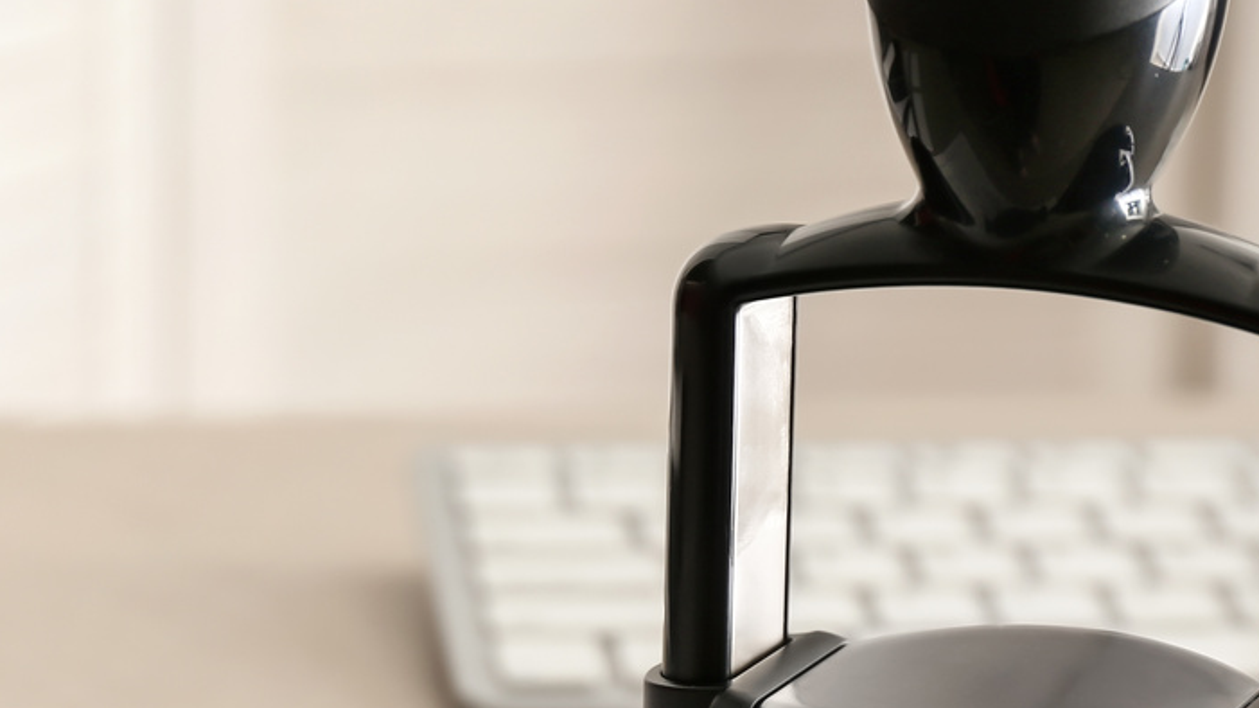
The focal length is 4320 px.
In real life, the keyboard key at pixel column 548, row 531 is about 2.5cm long.
